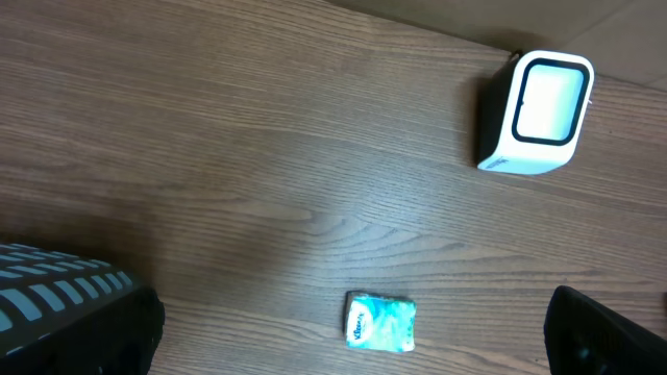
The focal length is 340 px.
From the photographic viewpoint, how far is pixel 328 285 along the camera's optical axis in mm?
385

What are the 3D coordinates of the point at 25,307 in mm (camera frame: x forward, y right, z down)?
(185, -171, 66)

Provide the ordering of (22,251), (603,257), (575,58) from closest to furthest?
(22,251)
(575,58)
(603,257)

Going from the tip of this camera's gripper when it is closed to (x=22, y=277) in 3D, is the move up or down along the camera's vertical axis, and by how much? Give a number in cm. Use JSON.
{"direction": "down", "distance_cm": 2.5}

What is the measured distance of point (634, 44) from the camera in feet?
1.275

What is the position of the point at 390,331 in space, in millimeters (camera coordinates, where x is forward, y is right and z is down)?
(362, 59, 154)

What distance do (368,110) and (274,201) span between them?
0.156 meters

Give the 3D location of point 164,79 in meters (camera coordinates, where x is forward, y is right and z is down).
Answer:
(0.387, -0.197, -0.125)

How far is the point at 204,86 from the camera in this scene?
391 mm

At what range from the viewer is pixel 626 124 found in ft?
1.461

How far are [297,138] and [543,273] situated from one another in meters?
0.343

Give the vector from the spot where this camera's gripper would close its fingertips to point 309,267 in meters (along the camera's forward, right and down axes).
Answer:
(0.290, -0.029, 0.056)

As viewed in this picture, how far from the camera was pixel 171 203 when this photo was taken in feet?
1.232

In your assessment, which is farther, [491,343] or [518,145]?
[491,343]

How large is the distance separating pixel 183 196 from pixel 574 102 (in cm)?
43.5

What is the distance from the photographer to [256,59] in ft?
1.314

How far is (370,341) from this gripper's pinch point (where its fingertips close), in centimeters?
29.8

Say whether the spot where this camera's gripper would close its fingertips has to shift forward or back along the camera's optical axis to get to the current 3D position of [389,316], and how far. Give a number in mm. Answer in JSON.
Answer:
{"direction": "forward", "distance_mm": 268}

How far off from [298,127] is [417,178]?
15.4 centimetres

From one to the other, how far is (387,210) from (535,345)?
0.318 m

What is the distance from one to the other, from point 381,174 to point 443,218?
9.1 centimetres

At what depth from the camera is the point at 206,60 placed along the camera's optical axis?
394mm

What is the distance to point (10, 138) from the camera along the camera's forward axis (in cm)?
36.5

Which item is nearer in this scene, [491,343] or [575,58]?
[575,58]

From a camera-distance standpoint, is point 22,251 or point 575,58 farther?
point 575,58

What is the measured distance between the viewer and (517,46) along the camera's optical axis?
1.400 feet

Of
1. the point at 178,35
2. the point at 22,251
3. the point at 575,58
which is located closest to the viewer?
the point at 22,251
